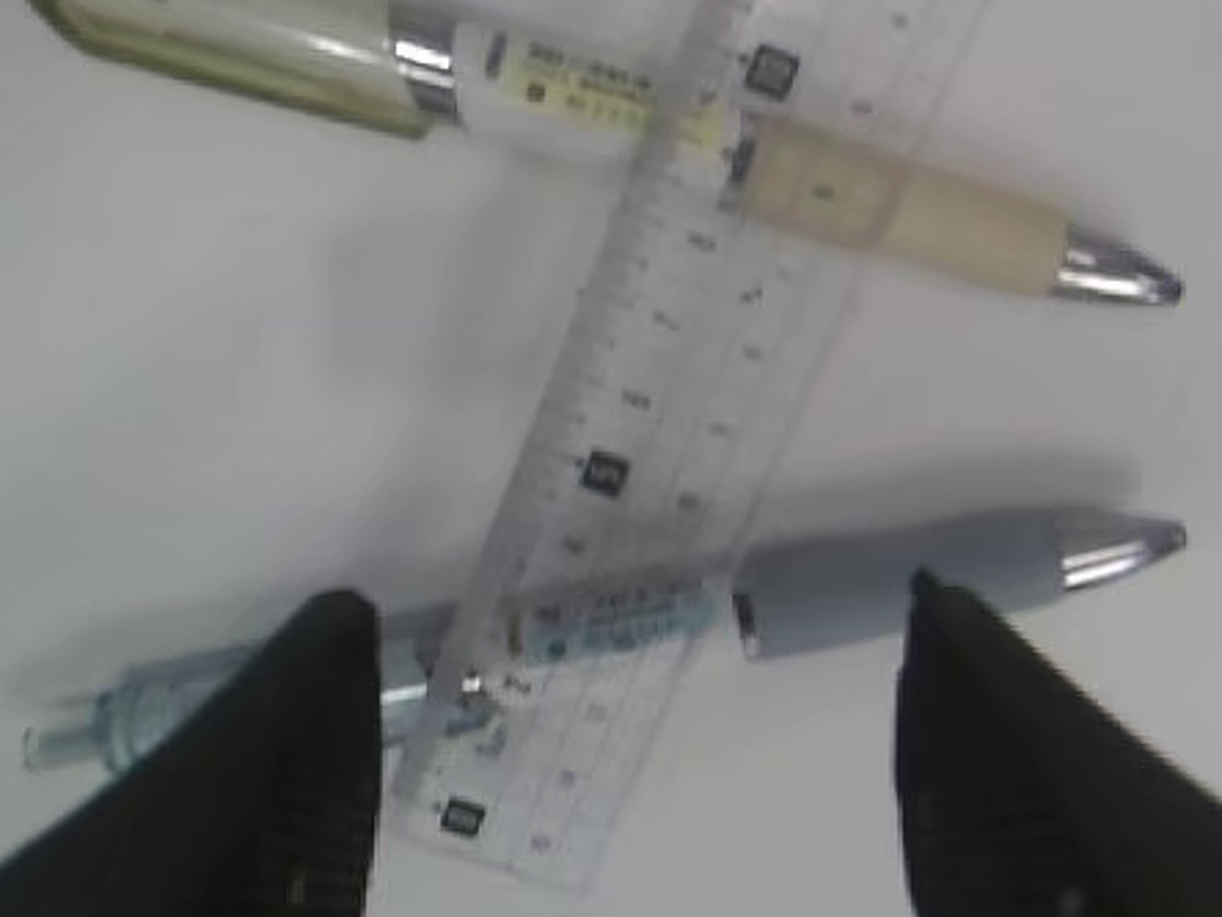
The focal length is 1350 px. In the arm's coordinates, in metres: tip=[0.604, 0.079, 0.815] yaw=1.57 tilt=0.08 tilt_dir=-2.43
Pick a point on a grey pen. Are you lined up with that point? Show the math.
Grey pen: pixel (818, 593)
Going straight down, the gripper lands at: (657, 453)
Error right in the picture ≈ 0.020 m
Error up in the picture ≈ -0.015 m
Picture right, in the arm's axes = (cos(yaw), sin(yaw)) = (cos(1.57), sin(1.57)) = (0.001, 1.000)
Picture up, in the arm's axes = (-sin(yaw), cos(yaw)) = (-1.000, 0.001)
Move = error right × picture right + error up × picture up = 0.020 × (0.001, 1.000) + (-0.015) × (-1.000, 0.001) = (0.015, 0.020) m
Goal = tip + move = (0.604, 0.079) + (0.015, 0.020) = (0.619, 0.099) m
Distance to move = √(0.015² + 0.020²) = 0.025 m
Lined up (within 0.02 m)? 0.025 ≥ 0.02, so no
